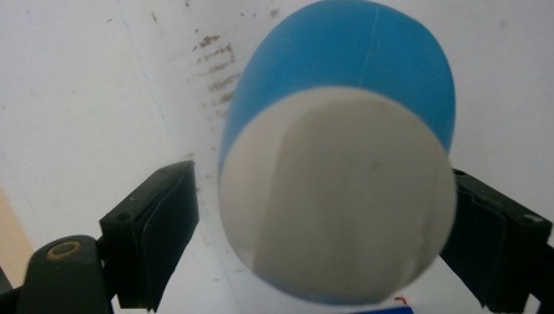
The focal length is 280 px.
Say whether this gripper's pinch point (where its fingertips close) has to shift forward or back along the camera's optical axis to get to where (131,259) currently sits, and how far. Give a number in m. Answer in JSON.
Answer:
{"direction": "back", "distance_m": 0.046}

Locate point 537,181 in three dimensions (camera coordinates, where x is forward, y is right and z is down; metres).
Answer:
(0.209, 0.193, 0.018)

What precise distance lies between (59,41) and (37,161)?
4.66 inches

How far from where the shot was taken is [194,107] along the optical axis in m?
0.235

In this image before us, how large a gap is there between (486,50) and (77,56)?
317 mm

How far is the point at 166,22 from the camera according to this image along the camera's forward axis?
22.2 cm

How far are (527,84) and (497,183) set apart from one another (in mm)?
73

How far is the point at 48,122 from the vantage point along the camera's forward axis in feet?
0.852

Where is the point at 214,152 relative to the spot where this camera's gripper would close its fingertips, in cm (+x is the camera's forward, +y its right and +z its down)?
(12.9, -6.3, -1.2)

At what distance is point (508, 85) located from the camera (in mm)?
196

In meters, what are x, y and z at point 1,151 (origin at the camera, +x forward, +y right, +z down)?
(0.275, -0.269, -0.006)

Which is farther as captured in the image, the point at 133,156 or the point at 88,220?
the point at 88,220

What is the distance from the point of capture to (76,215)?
0.926 feet

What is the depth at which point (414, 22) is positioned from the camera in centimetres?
19.3

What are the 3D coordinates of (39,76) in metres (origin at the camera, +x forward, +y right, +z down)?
(0.249, -0.211, -0.072)

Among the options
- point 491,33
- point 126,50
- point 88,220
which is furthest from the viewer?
point 88,220

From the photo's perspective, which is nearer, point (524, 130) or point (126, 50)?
point (524, 130)

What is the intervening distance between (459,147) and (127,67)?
27.1 cm

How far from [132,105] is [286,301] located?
227 mm

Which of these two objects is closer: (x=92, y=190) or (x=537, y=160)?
(x=537, y=160)

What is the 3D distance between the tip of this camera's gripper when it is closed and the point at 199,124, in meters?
0.150

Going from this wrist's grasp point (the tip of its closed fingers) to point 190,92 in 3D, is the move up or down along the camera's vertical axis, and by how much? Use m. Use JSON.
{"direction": "up", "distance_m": 0.061}

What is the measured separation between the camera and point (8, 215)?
0.296m

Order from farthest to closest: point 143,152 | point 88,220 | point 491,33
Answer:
point 88,220 > point 143,152 > point 491,33

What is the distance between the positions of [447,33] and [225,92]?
0.545 feet

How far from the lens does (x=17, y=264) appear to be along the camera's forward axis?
12.39 inches

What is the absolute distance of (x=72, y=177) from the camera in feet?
0.890
